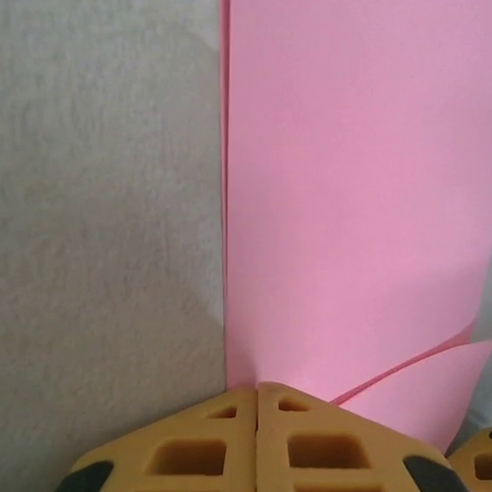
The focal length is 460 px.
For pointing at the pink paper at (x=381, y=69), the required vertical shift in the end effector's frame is up.
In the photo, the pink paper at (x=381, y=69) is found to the right of the gripper.
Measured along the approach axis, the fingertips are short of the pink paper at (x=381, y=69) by 2.7 centimeters.
